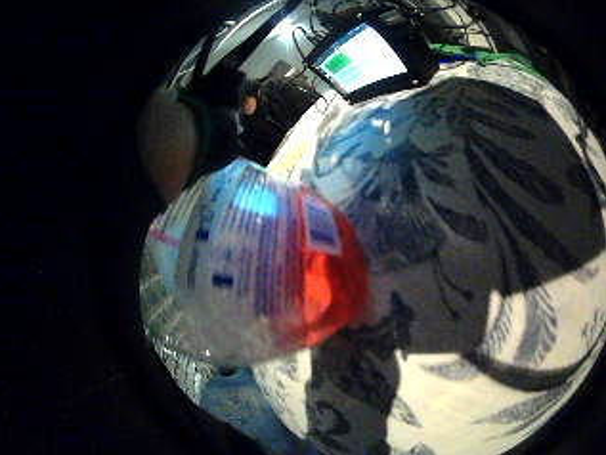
> What distance is the spot at 469,222 from the camera at?
3.8 cm.
> What is the depth value of the spot at 423,350?
3.8 cm.
> From this vantage point, how far off is the spot at 434,325?
4.0 cm.
> Depth estimate for the spot at 467,266, please.
3.6 cm.
